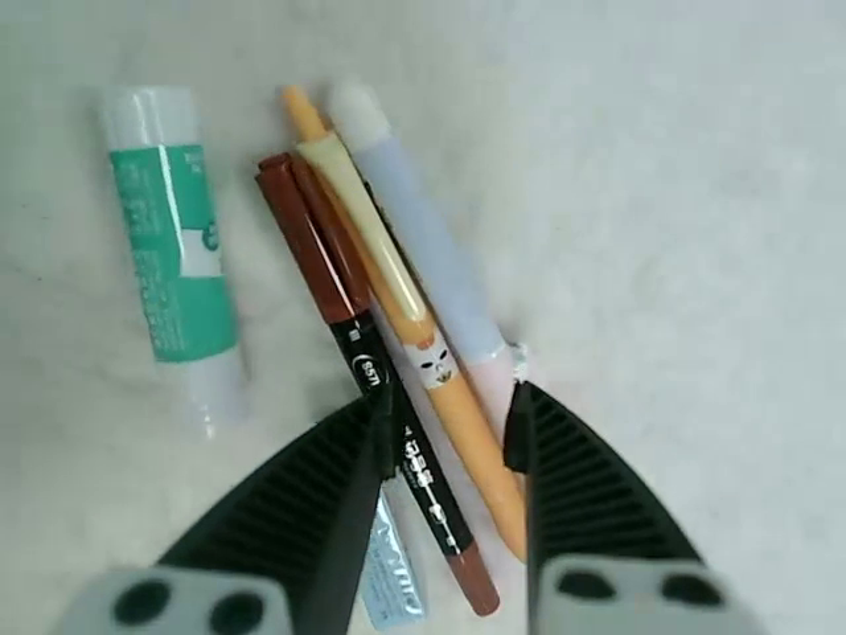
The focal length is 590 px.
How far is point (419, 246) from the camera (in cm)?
15.4
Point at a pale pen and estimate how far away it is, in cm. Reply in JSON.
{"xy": [423, 258], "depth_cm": 15.5}
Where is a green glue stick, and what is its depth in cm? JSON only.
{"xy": [171, 253], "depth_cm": 13.7}
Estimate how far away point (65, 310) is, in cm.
15.6
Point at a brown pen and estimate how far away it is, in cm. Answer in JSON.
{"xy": [350, 351], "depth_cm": 15.4}
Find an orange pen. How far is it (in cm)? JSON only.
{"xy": [403, 326], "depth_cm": 15.1}
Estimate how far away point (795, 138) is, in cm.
15.0
